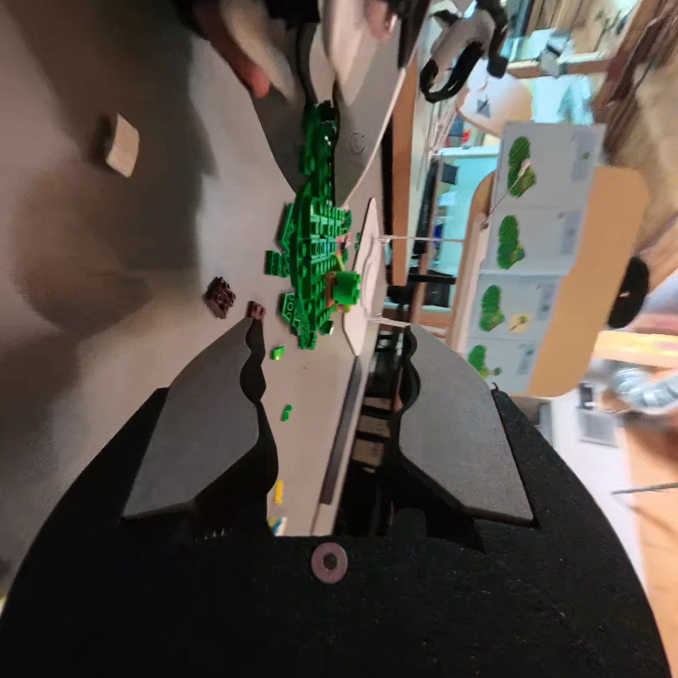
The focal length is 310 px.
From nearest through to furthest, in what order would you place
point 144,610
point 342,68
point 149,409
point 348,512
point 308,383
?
1. point 144,610
2. point 149,409
3. point 342,68
4. point 308,383
5. point 348,512

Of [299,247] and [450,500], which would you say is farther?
[299,247]

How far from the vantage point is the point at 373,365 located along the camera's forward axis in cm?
247.0

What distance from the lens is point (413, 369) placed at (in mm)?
98

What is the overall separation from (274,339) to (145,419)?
16.5 cm

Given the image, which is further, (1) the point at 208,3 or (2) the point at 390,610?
(1) the point at 208,3

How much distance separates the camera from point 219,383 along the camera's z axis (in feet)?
0.293

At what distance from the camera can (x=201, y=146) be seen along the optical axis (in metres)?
0.143

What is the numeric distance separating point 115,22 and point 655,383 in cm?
355.9

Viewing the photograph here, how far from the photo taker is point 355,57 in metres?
0.113

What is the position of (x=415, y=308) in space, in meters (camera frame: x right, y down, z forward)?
(0.496, -0.195, 2.063)

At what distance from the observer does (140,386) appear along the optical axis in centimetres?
12.7

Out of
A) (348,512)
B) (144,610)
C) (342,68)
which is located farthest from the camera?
(348,512)

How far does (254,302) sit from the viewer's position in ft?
0.650

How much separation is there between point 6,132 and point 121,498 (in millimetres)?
96

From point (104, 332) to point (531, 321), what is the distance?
53.3cm

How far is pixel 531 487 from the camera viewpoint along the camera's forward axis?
6.5 cm

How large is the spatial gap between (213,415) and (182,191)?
0.353 feet

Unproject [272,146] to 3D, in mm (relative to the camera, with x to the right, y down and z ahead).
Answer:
(-30, -85, 142)

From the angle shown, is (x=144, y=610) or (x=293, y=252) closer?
(x=144, y=610)

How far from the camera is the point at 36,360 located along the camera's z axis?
0.297ft

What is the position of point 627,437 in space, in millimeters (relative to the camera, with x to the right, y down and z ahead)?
(3094, 1069, 3385)

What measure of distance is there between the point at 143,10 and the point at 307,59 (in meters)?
0.058
